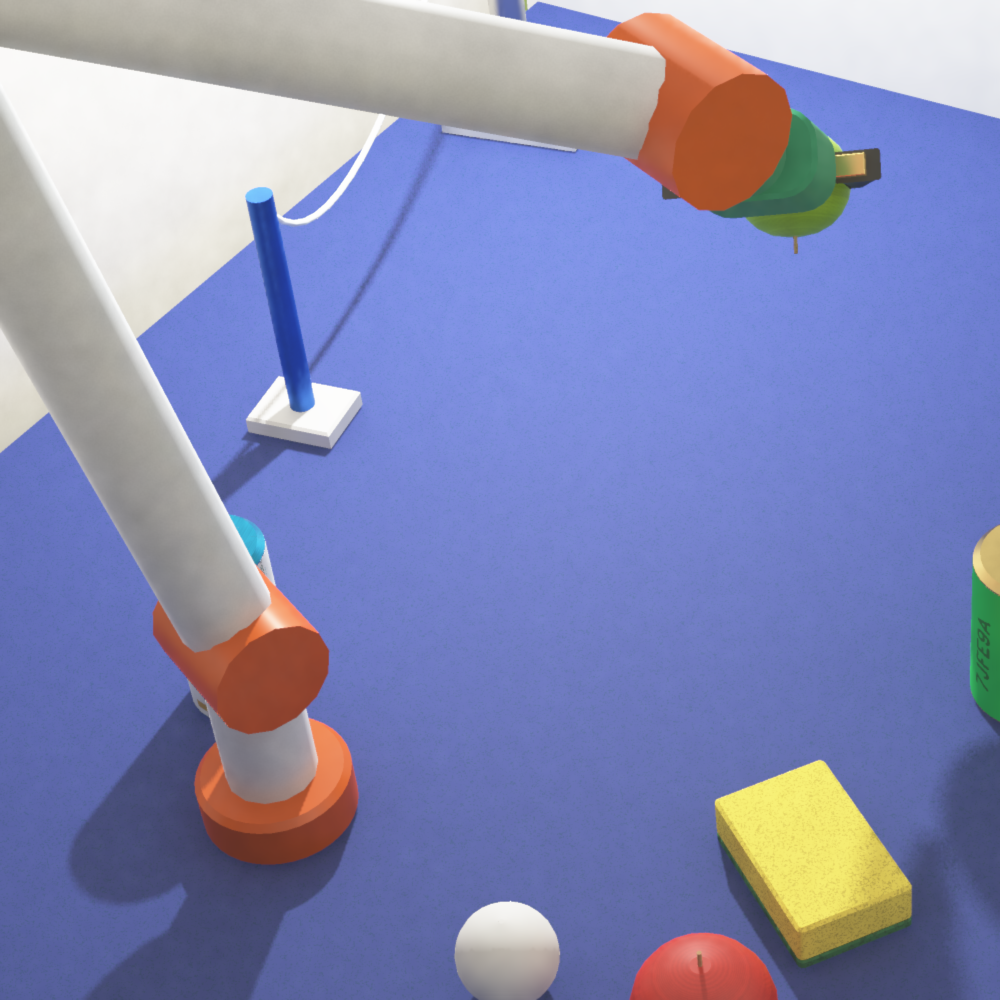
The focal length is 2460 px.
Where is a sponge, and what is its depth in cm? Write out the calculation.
Location: (813, 863)
Opposite edges: (763, 782), (865, 943)
Apparent size = √((865 - 763)² + (943 - 782)²) = 191 px
True size ≈ 10.9 cm
Distance = focal length × true size / apparent size = 2460 × 10.9 / 191 = 140.4 cm
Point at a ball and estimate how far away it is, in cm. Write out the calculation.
Location: (507, 953)
Opposite edges: (455, 951), (559, 951)
Apparent size = 559 - 455 = 104 px
True size ≈ 5.6 cm
Distance = focal length × true size / apparent size = 2460 × 5.6 / 104 = 132.5 cm
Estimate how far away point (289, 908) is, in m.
1.408
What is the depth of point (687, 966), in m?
1.258
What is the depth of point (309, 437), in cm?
171.4
